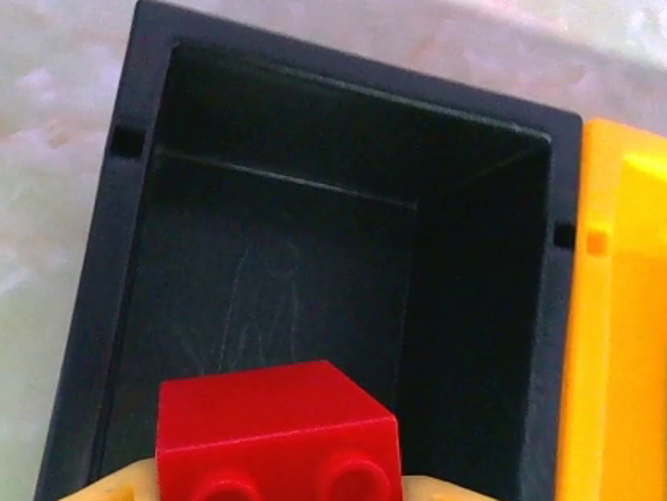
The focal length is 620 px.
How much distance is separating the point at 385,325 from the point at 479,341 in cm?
5.0

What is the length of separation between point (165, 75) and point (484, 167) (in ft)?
0.33

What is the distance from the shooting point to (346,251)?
22.8 cm

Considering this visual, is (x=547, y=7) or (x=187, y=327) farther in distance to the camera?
(x=547, y=7)

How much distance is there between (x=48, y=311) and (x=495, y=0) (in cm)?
21.5

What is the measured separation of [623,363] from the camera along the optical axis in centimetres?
26.0

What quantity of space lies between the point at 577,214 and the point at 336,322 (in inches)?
3.51

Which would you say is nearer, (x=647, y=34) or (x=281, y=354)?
(x=281, y=354)

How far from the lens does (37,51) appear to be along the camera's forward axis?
0.671 feet

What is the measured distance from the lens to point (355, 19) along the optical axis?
0.808 ft

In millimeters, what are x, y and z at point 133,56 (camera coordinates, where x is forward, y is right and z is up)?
(137, -45, 43)

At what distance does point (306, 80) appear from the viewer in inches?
6.04

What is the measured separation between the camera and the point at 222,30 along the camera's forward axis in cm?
14.5

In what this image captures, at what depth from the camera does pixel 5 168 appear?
196 millimetres

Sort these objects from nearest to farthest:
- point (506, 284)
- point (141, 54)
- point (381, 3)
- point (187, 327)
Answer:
point (141, 54) < point (506, 284) < point (187, 327) < point (381, 3)

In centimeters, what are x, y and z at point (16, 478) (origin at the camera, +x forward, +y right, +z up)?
(18.4, -9.9, -7.1)

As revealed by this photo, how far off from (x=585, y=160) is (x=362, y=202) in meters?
0.08

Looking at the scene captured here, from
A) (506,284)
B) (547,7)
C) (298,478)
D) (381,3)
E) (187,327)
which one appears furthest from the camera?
(547,7)

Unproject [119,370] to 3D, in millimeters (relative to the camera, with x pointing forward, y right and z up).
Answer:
(195, -69, -39)

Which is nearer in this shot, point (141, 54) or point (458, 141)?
point (141, 54)

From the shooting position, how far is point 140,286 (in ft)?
0.66

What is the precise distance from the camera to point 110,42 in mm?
213

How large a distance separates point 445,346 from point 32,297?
13.4 cm
